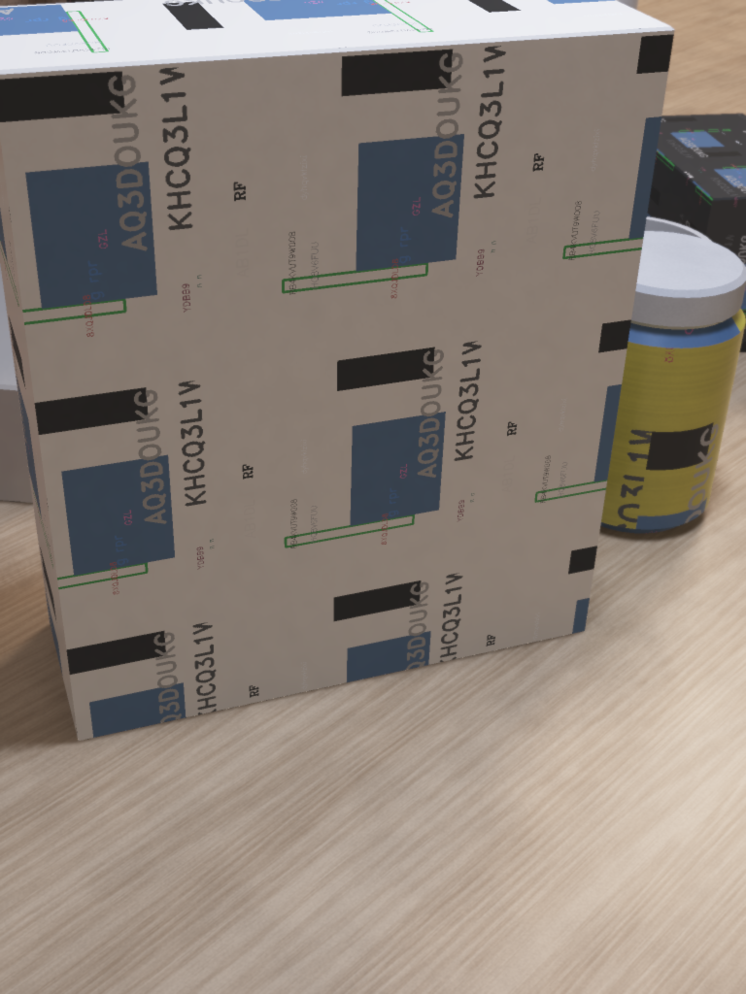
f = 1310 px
Need depth of the jar seen at [674, 382] from the camera.
About 0.464 meters
How far away from the viewer does the point at [1, 300] sit?
About 0.545 meters
Estimate the camera's range to the point at [333, 154].
About 0.330 meters
Say which is more distant from the camera: the point at [720, 130] or the point at [725, 391].
The point at [720, 130]
Depth to the point at [533, 532], please.
About 0.422 meters
What's the camera's distance to the point at [644, 494]?
About 0.490 meters
depth of the point at [155, 554]
About 0.376 meters
The point at [1, 300] to the jar seen at [674, 382], how far?
About 0.277 meters
